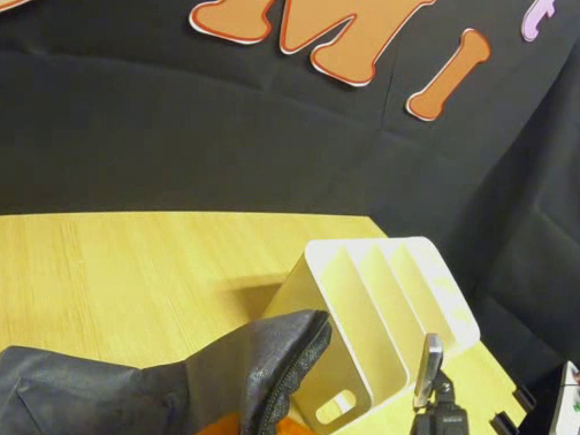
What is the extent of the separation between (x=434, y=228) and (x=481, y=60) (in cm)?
83.8

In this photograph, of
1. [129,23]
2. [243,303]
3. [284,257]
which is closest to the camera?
[129,23]

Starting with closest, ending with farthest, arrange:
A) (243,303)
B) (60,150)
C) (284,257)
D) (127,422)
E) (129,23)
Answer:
(127,422) → (129,23) → (60,150) → (243,303) → (284,257)

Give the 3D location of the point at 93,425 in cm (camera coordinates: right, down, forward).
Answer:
(-20.2, 23.8, 28.3)

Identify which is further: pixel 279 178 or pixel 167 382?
pixel 279 178

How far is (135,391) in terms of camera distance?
34.3 cm

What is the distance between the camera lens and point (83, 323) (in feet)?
1.37

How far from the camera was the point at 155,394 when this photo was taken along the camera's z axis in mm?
349

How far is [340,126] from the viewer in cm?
73.2

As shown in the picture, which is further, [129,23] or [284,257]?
[284,257]

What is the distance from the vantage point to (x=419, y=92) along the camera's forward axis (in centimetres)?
74.7

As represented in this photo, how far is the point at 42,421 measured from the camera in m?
0.25

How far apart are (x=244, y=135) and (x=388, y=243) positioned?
1.067 ft

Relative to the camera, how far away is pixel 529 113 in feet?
3.48

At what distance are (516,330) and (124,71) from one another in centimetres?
151.6

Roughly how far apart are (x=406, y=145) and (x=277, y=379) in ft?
2.89

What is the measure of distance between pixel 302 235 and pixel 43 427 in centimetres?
69.3

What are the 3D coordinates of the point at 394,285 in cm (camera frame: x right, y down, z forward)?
(16.8, 11.9, 56.3)

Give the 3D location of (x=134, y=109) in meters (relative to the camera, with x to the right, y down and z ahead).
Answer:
(-0.221, -0.188, 0.490)

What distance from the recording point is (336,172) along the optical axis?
0.85 meters

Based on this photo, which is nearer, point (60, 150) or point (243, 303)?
point (60, 150)

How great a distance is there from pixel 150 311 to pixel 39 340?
0.17 meters

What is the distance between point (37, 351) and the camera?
12.63 inches
